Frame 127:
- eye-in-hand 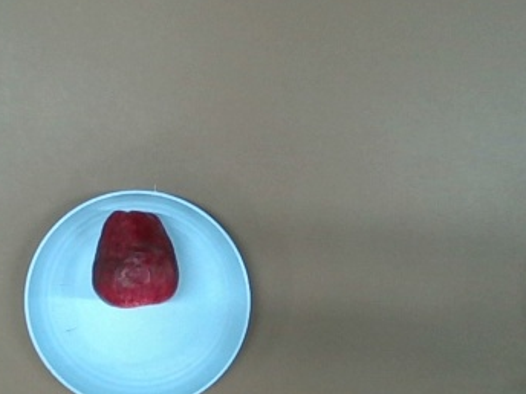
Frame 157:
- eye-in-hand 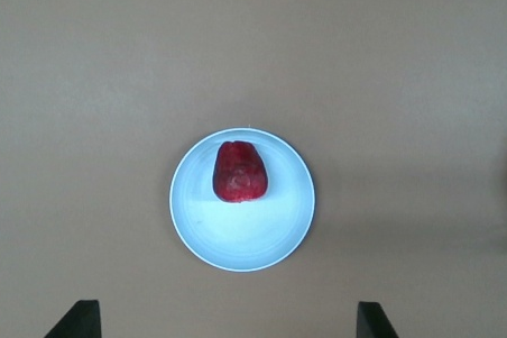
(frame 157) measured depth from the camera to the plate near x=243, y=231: 61.8 cm
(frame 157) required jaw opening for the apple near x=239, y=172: 6.4 cm
